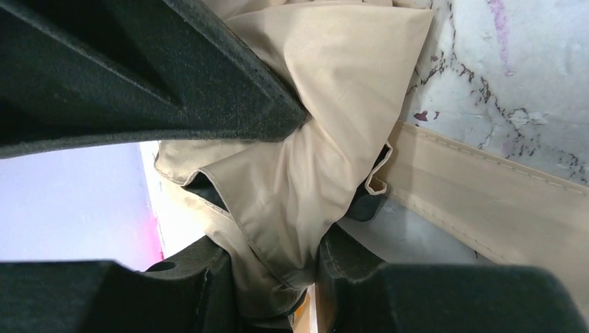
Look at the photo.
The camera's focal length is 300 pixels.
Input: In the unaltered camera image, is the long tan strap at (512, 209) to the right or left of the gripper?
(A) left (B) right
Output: B
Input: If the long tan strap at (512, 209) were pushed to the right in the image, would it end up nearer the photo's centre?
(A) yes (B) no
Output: B
